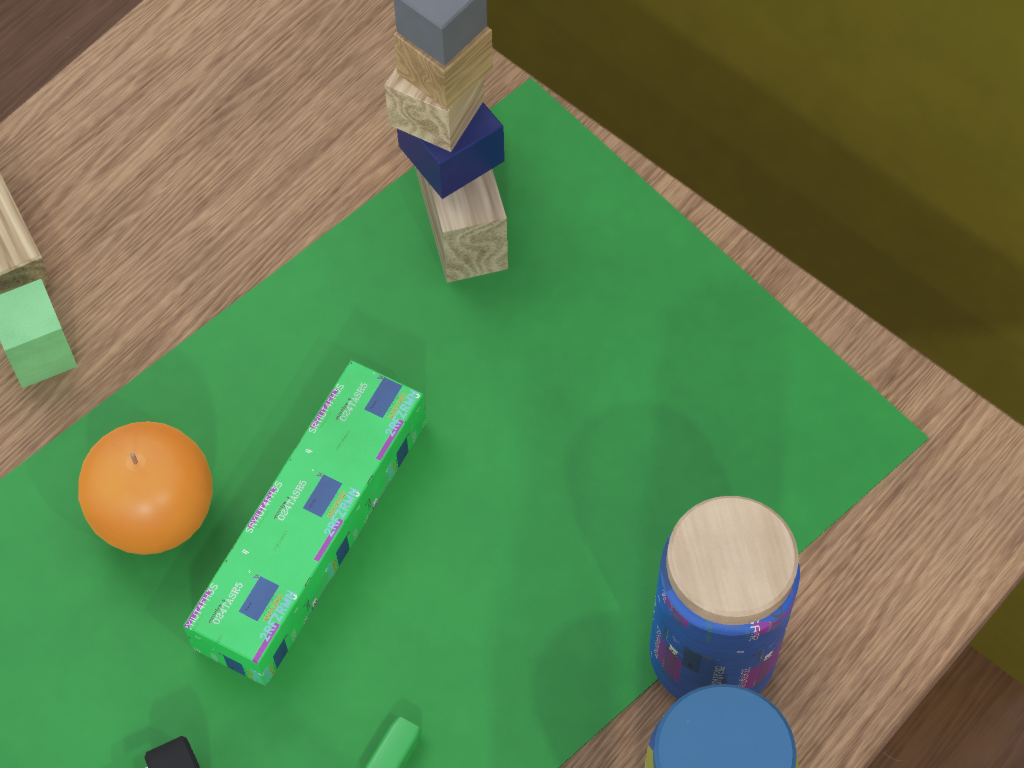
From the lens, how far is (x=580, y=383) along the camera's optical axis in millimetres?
1226

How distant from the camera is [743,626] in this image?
102.8 centimetres

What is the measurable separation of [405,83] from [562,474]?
233 millimetres

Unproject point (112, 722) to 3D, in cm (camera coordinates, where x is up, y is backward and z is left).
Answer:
(-17.9, -113.8, 21.2)

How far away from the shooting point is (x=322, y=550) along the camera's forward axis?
1140mm

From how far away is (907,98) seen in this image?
137.9 cm

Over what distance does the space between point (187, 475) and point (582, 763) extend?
0.847 feet

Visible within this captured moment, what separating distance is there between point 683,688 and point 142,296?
39.6 cm

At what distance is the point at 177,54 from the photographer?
52.52 inches

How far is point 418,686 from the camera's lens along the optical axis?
1.145 m

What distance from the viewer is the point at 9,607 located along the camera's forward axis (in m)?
1.168

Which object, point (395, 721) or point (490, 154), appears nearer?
point (395, 721)

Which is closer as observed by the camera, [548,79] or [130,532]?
[130,532]

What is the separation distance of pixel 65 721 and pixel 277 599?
0.431ft

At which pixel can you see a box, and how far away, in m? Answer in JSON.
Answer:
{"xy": [306, 523], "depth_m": 1.148}

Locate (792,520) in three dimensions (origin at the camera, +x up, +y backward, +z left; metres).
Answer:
(-0.075, -1.186, -0.155)

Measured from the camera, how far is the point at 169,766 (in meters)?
1.091
